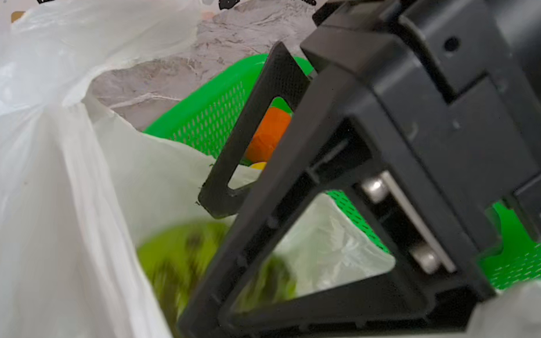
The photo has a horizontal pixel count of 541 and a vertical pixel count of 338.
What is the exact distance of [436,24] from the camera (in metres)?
0.081

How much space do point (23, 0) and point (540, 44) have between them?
0.587 m

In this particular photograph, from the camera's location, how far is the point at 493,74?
0.273 feet

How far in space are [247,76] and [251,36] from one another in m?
0.257

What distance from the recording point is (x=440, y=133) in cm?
8.2

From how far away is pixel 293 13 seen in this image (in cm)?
77.5

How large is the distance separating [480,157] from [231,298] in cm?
6.8

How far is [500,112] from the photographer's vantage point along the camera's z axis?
8.5 centimetres

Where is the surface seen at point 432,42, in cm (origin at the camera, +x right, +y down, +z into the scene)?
(3.2, -2.3, 8.1)

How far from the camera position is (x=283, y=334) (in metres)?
0.113

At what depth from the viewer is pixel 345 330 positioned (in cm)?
10.9

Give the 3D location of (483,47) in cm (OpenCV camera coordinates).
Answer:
(4.2, -2.2, 8.2)

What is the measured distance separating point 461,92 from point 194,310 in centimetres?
8.3

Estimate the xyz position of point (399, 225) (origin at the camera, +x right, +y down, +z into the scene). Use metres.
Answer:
(0.030, 0.013, 0.095)

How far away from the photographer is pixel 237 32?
27.82 inches

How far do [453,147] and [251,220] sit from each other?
0.048 m

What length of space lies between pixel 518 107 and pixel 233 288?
7.7 centimetres

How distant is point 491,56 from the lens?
0.083 meters
